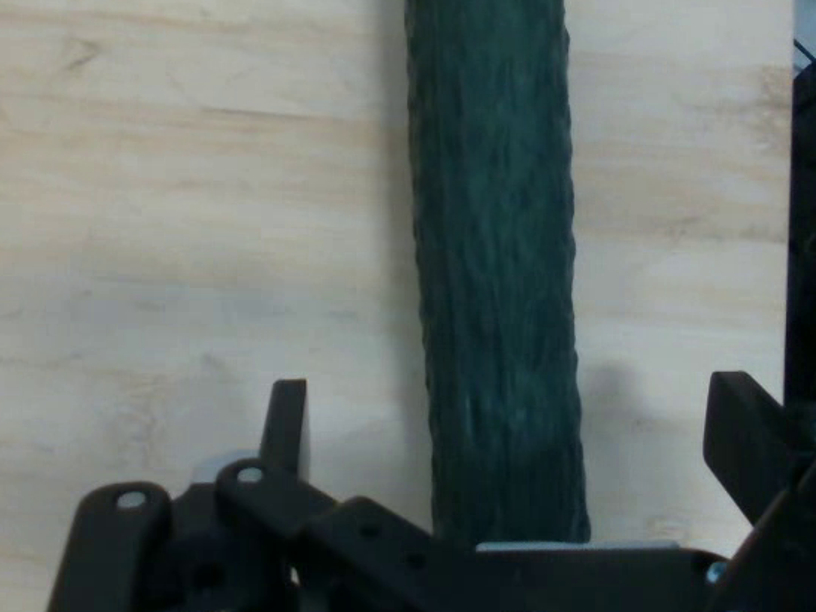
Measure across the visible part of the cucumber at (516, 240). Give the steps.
True span ≈ 3.7 cm
Edge pixels: (415, 245), (572, 238)
Span in the image = √((572 - 415)² + (245 - 238)²) = 157 px
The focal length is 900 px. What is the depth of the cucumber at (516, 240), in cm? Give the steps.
Depth = focal length × true span / span in the image = 900 × 3.7 / 157 = 21.2 cm
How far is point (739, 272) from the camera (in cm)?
23.6
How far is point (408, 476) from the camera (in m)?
0.229
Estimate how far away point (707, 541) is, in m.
0.226
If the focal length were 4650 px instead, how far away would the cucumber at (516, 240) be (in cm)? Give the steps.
Depth = focal length × true span / span in the image = 4650 × 3.7 / 157 = 109.6 cm
